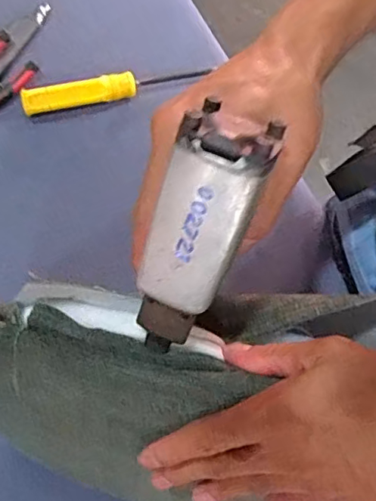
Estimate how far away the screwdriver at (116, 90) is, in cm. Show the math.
Edges: (21, 103), (212, 69)
Actual size parallel to the image plane ≈ 19.6 cm
Size in pixels = √((212 − 21)² + (103 − 69)²) = 194 px
Focal length ≈ 530 px
Depth = focal length × actual size ÷ size in pixels = 530 × 19.6 ÷ 194 = 53.5 cm
